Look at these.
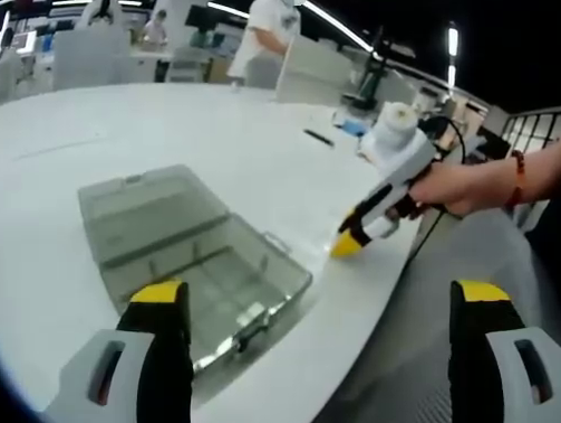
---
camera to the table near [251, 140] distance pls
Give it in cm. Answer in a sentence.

The camera is separated from the table near [251, 140] by 58.6 cm.

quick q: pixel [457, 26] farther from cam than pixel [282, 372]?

Yes.

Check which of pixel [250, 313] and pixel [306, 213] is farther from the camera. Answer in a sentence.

Between pixel [250, 313] and pixel [306, 213], the one lying at greater depth is pixel [306, 213].

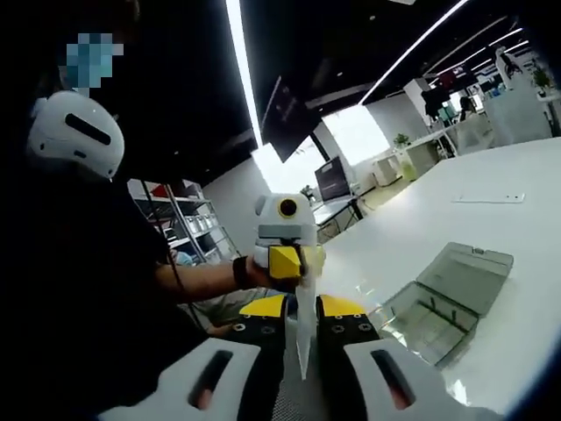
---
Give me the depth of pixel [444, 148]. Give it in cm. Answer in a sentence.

From the viewpoint of this photo, pixel [444, 148] is 282.7 cm away.

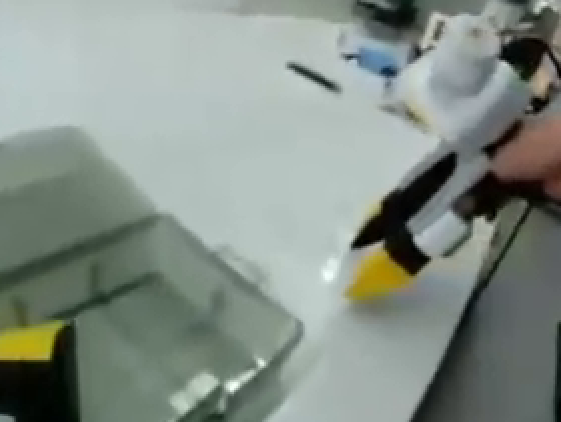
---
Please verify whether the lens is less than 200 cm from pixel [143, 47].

Yes.

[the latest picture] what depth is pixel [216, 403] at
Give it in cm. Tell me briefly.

Pixel [216, 403] appears at a camera distance of 17.4 cm.

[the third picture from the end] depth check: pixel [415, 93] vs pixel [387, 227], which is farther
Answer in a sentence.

Of the pair pixel [415, 93] and pixel [387, 227], the one farther out is pixel [415, 93].

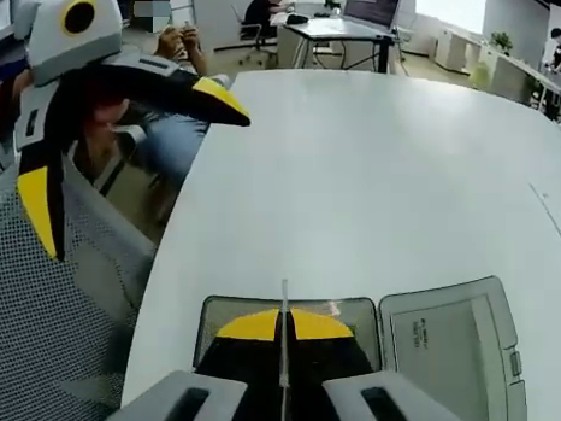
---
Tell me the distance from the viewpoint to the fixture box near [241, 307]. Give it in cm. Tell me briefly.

The depth of the fixture box near [241, 307] is 16.4 cm.

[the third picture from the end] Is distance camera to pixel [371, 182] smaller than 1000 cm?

Yes.

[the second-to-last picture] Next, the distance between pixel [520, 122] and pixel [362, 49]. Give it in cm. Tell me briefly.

From pixel [520, 122] to pixel [362, 49] it is 86.4 cm.

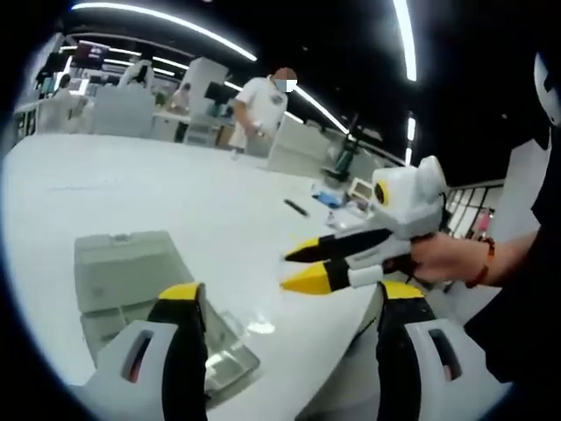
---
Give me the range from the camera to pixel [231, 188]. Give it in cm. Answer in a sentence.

Seen from the camera, pixel [231, 188] lies at a depth of 64.6 cm.

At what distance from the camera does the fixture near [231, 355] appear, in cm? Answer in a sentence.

The image puts the fixture near [231, 355] at a depth of 12.8 cm.

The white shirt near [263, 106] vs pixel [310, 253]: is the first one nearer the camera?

No.

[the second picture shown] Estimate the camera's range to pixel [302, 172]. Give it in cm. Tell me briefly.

The image puts pixel [302, 172] at a depth of 452.4 cm.

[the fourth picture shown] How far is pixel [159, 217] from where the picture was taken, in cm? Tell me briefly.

The camera is separated from pixel [159, 217] by 125.7 cm.

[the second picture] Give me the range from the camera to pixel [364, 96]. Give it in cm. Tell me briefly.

In camera coordinates, pixel [364, 96] has a depth of 437.2 cm.

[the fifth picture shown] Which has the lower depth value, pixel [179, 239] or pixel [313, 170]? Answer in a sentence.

Looking at pixel [179, 239] and pixel [313, 170], the camera sits closer to pixel [179, 239].

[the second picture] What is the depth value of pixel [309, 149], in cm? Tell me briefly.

The image puts pixel [309, 149] at a depth of 455.2 cm.

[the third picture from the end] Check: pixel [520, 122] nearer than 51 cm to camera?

Yes.

